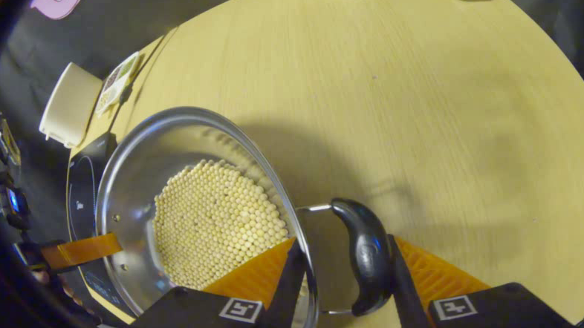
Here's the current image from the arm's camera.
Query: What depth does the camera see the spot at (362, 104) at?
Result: 21 cm.
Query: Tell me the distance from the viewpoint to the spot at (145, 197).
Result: 27 cm.
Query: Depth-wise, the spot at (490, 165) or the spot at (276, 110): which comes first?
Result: The spot at (490, 165).
